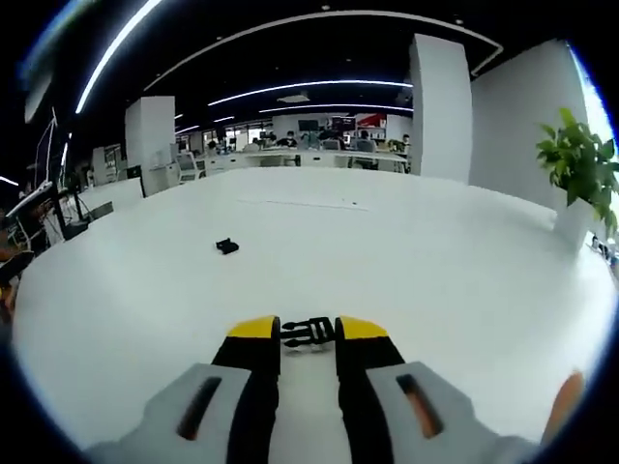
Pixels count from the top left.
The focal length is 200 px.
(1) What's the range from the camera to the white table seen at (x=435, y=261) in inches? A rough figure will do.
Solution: The white table seen at (x=435, y=261) sits 8 inches from the camera.
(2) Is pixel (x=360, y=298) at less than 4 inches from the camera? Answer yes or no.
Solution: no
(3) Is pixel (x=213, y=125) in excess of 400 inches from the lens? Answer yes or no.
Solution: no
